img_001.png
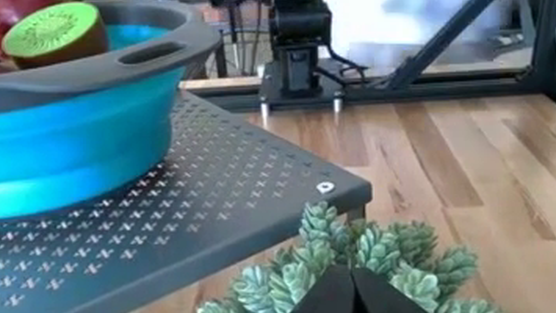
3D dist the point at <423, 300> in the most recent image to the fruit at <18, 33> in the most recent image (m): 0.258
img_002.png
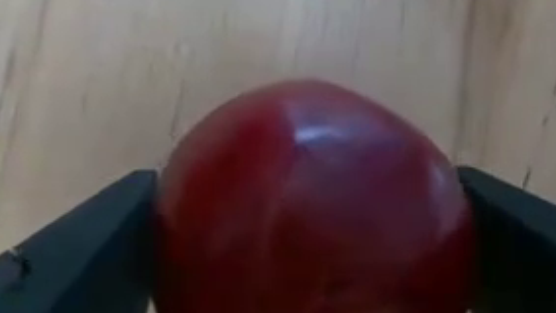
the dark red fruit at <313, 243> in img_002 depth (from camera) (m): 0.081
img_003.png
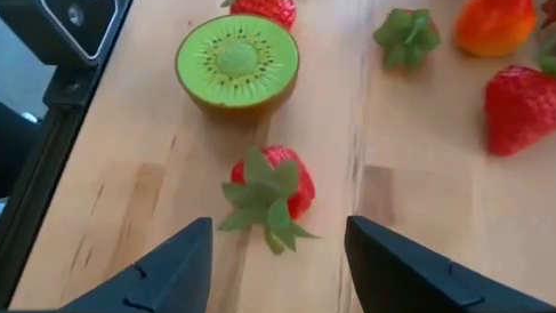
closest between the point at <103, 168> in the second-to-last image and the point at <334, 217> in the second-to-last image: point at <334, 217> in the second-to-last image
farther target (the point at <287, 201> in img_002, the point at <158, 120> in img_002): point at <158, 120> in img_002
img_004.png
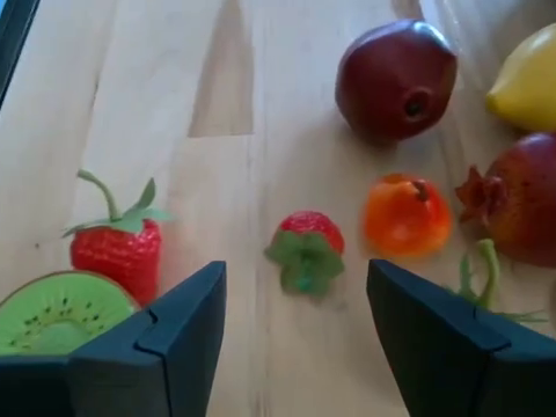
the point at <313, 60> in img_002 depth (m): 0.114
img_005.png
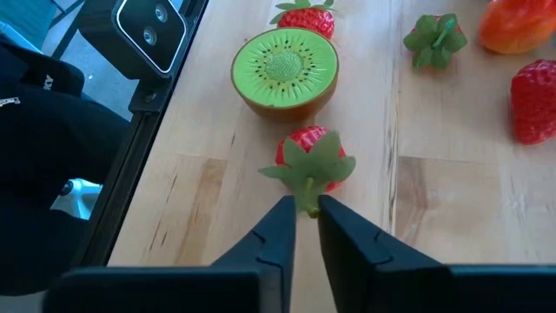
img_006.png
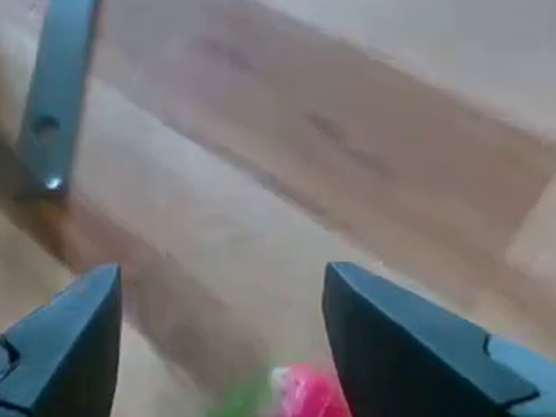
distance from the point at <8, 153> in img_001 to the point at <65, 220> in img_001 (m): 0.055
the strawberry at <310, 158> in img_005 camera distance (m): 0.125
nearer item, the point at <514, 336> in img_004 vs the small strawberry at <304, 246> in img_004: point at <514, 336> in img_004
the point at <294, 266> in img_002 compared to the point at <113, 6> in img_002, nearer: point at <294, 266> in img_002
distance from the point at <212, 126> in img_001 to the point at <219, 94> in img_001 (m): 0.517
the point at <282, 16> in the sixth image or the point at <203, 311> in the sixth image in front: point at <203, 311> in the sixth image
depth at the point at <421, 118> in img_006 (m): 0.142
